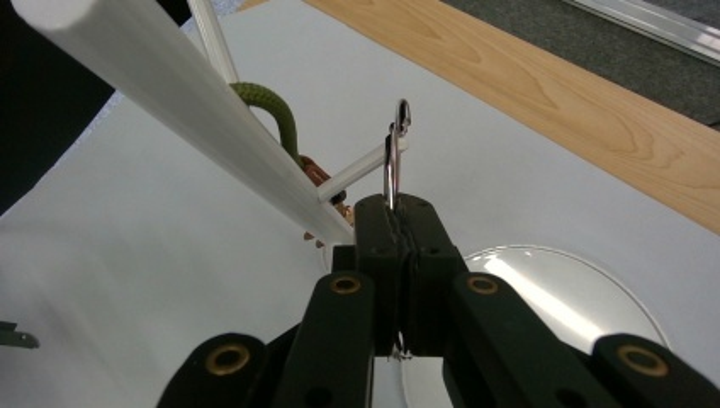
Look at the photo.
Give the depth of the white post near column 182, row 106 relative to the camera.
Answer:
~8.8 cm.
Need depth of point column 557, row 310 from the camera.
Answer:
~24.9 cm.
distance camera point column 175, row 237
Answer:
~34.5 cm.
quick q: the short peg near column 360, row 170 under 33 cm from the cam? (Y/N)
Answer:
Y.
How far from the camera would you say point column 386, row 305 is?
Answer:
~7.9 cm.
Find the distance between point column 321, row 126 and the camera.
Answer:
~34.9 cm.
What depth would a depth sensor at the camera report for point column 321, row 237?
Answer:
~21.1 cm.
